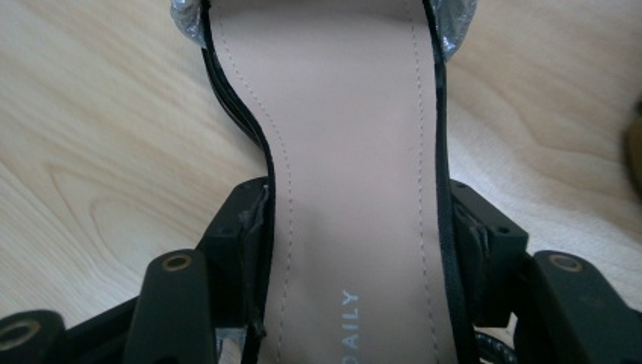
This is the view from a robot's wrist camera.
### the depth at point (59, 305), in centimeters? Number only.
13.9

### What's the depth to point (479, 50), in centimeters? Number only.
13.9

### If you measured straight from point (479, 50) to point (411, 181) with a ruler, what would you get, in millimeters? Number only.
91

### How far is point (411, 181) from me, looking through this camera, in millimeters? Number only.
83

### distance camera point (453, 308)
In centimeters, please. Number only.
7.2

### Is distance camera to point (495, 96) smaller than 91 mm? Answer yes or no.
No

